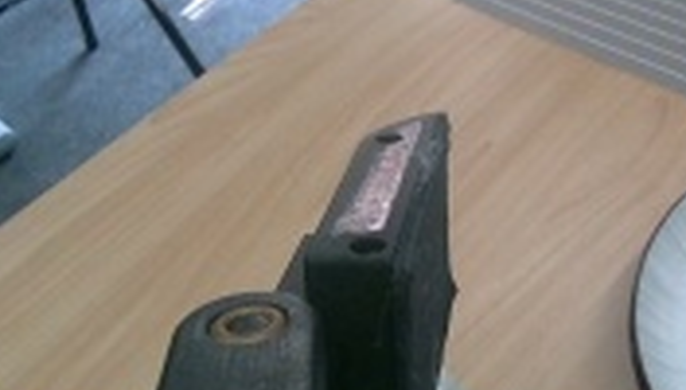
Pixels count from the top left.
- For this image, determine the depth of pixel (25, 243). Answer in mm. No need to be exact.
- Around 490 mm.
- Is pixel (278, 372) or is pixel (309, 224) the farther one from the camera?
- Pixel (309, 224).
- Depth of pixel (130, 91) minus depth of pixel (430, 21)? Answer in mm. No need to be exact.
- Around 1099 mm.
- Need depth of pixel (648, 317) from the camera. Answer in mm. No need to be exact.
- Around 311 mm.
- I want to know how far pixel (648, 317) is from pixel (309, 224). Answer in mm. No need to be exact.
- Around 187 mm.
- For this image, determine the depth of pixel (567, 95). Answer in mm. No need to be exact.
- Around 447 mm.
